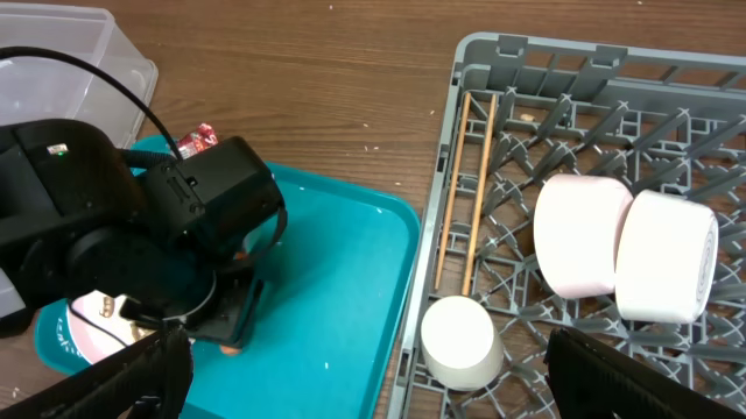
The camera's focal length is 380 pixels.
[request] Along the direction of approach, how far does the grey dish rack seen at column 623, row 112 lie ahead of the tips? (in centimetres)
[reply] 30.0 cm.
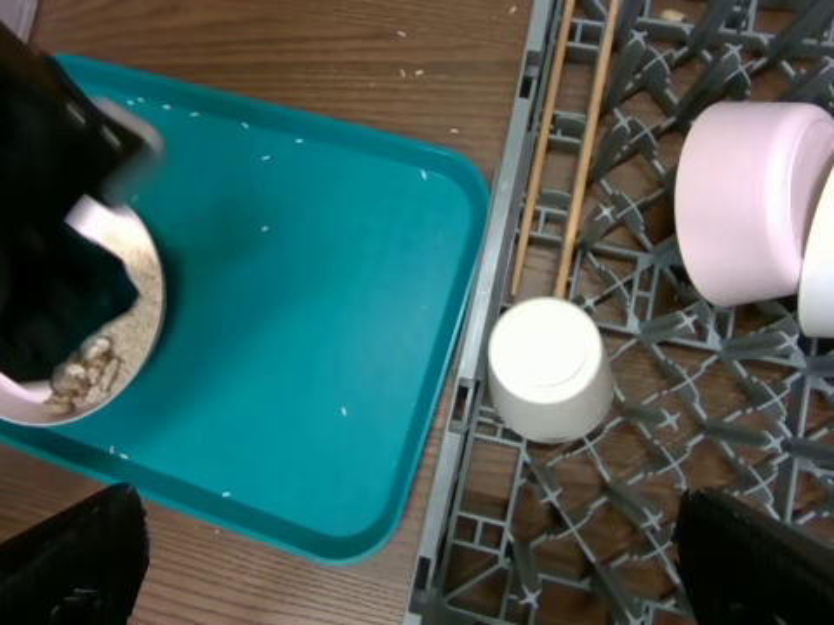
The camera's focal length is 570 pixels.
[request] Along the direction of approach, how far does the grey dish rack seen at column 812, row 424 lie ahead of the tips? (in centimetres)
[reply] 22.9 cm.
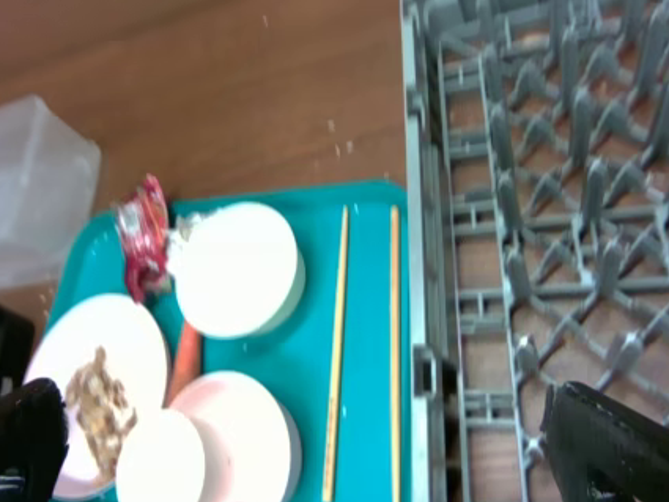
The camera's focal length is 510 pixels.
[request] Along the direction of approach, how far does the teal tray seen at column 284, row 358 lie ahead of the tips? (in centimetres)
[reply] 27.7 cm.
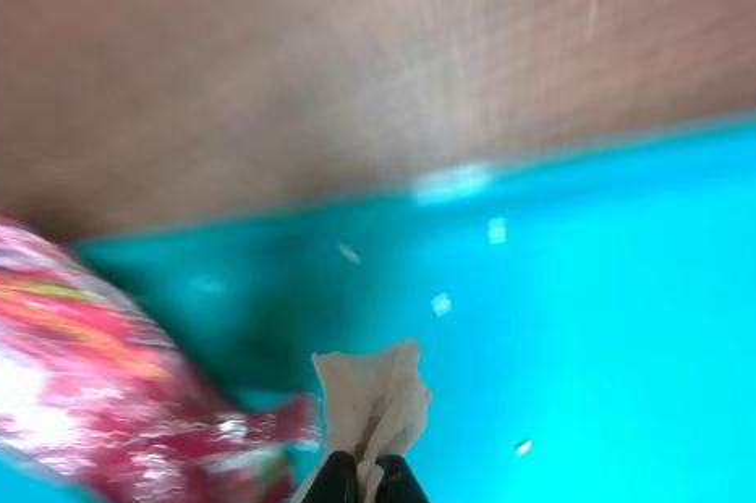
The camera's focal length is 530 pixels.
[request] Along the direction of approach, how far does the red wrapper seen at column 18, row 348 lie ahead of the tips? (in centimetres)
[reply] 5.2 cm.
